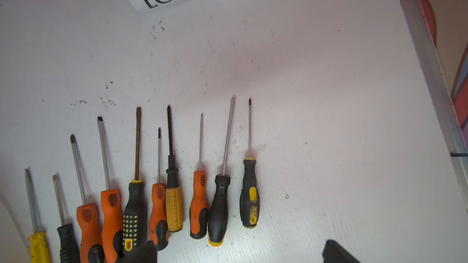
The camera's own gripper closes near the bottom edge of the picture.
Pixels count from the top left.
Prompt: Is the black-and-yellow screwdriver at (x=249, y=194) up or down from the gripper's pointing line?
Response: down

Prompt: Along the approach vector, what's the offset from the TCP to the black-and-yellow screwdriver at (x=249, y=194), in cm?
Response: 11.3 cm

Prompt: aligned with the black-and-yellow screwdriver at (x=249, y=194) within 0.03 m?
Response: no

